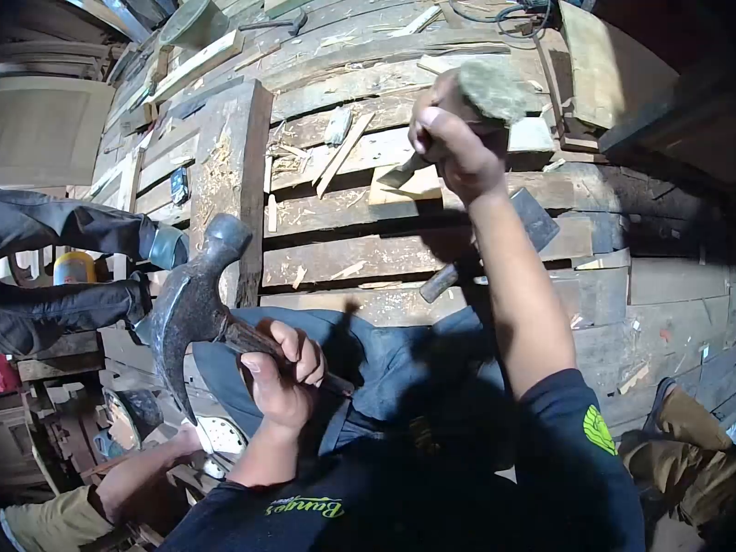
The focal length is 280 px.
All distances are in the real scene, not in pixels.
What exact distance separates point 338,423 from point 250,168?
500 mm

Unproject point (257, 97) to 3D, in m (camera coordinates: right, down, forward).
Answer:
(-0.222, -0.370, 0.466)

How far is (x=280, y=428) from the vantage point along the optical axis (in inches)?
9.47

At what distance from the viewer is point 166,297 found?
0.391 ft

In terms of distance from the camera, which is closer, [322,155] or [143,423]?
[322,155]

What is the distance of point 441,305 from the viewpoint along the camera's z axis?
481 millimetres

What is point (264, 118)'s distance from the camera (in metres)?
0.513

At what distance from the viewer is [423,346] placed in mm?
448

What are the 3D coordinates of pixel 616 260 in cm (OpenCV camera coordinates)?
(55.8, -3.8, 45.1)

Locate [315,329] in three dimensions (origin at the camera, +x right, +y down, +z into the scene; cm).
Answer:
(-9.0, 9.2, 48.0)

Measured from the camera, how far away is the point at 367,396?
1.588 feet

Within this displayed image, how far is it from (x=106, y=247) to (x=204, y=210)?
10.77 inches

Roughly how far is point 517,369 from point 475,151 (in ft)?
0.762

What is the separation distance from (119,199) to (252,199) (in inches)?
26.95

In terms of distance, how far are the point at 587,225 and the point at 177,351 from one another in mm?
592

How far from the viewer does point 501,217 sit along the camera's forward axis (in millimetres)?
226

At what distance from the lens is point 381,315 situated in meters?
0.507

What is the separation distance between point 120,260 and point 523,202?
3.707ft

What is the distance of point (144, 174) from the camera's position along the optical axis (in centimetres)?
66.6
